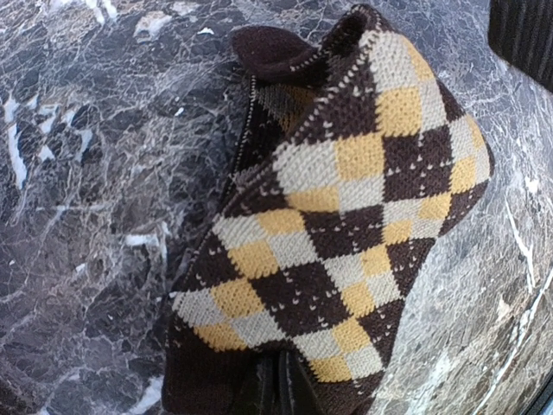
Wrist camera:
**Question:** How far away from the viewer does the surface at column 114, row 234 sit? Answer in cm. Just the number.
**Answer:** 9

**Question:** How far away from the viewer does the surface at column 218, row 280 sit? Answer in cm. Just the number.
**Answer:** 8

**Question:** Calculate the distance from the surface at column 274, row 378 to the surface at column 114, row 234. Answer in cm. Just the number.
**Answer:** 7

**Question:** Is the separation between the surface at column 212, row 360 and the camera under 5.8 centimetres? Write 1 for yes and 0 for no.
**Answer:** 0

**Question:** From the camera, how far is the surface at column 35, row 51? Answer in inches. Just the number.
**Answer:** 3

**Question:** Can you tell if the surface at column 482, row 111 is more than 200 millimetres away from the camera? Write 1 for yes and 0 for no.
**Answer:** 0

